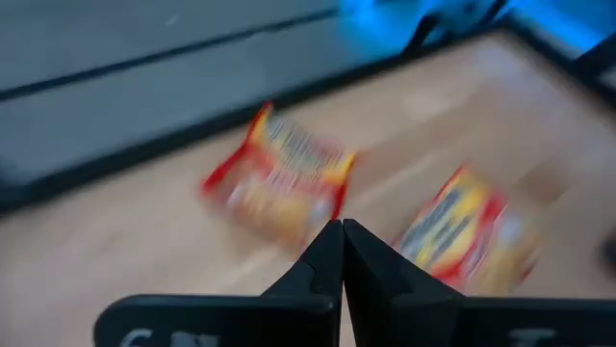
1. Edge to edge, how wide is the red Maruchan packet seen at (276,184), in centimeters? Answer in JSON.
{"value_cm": 12}
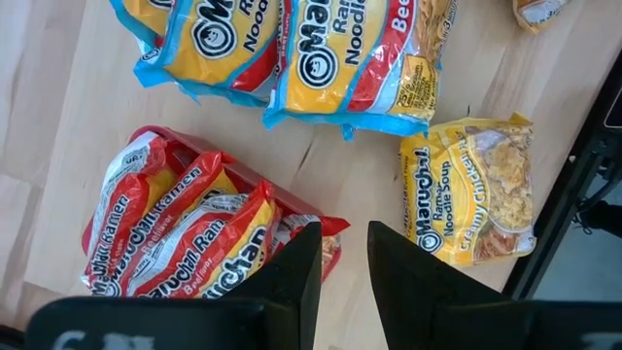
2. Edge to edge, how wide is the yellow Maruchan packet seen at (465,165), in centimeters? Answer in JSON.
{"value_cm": 11}
